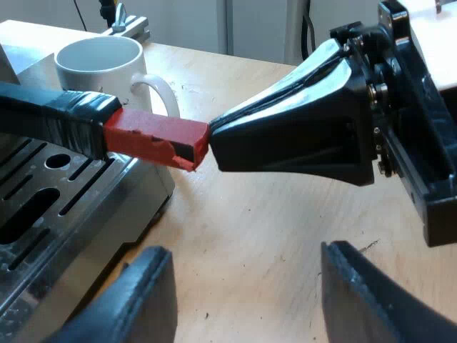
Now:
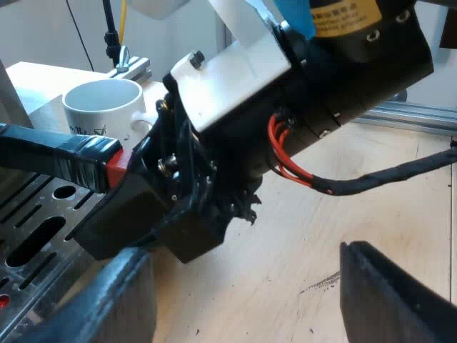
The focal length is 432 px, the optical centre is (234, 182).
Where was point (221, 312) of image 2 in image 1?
[232, 295]
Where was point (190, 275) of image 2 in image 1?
[197, 253]
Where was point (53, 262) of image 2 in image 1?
[46, 239]
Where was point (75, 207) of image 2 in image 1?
[70, 178]
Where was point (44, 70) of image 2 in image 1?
[34, 28]
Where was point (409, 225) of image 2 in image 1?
hidden
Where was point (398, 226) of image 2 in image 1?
hidden
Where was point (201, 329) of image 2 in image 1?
[211, 313]
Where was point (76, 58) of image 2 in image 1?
[68, 19]
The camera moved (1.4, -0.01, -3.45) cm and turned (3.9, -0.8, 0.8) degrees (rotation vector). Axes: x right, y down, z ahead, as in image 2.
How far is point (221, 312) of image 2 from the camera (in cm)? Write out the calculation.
Match in image 1: (232, 295)
Lens distortion: small
Corrected for the turn = (232, 295) rotated by (-3.9, 0.8, -0.8) degrees = (240, 327)
Shift in x = 240 - 221 = 19 px
Pixels from centre = 240 - 234 = 6 px
Depth = (focal length * move right - pixels from centre * move ahead) / shift = (432 * 1.4 - 6 * (-3.45)) / 19 = (604.8 - (-20.7)) / 19 = 625.5 / 19 = 32.9 cm
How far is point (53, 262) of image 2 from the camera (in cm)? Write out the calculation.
Match in image 1: (46, 239)
Lens distortion: small
Corrected for the turn = (46, 239) rotated by (-3.9, 0.8, -0.8) degrees = (52, 271)
Shift in y = 271 - 262 = 9 px, too small to triangulate
Depth ≈ 30.8 cm
